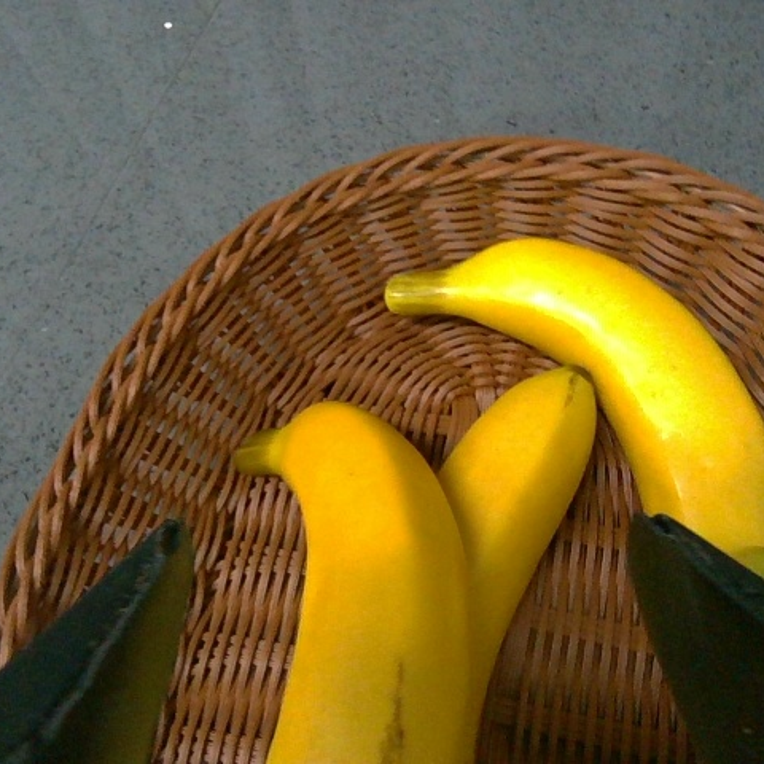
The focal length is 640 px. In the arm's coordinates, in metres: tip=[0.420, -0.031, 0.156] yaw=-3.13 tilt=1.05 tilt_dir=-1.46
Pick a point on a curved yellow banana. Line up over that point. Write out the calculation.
Curved yellow banana: at (378, 675)
Going straight down, the gripper lands at: (408, 607)
Offset right in the picture: about -0.007 m
Offset up in the picture: about -0.016 m
Picture right, in the arm's axes = (cos(yaw), sin(yaw)) = (cos(-3.13), sin(-3.13)) = (-1.000, -0.012)
Picture up, in the arm's axes = (-sin(yaw), cos(yaw)) = (0.012, -1.000)
Move = offset right * picture right + offset up * picture up = -0.007 * (-1.000, -0.012) + (-0.016) * (0.012, -1.000) = (0.007, 0.016) m
New position = tip + move = (0.420, -0.031) + (0.007, 0.016) = (0.427, -0.015) m
Length of the move = sqrt(0.007^2 + 0.016^2) = 0.017 m
Already lined up (within 0.02 m)? 0.017 < 0.02, so yes
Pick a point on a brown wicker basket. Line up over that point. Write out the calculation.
Brown wicker basket: at (276, 325)
Going straight down, the gripper lands at: (408, 607)
Offset right in the picture: about -0.049 m
Offset up in the picture: about 0.113 m
Picture right, in the arm's axes = (cos(yaw), sin(yaw)) = (cos(-3.13), sin(-3.13)) = (-1.000, -0.012)
Picture up, in the arm's axes = (-sin(yaw), cos(yaw)) = (0.012, -1.000)
Move = offset right * picture right + offset up * picture up = -0.049 * (-1.000, -0.012) + 0.113 * (0.012, -1.000) = (0.050, -0.112) m
New position = tip + move = (0.420, -0.031) + (0.050, -0.112) = (0.470, -0.143) m
Length of the move = sqrt(0.050^2 + (-0.112)^2) = 0.123 m
Already lined up (within 0.02 m)? 0.123 >= 0.02, so no
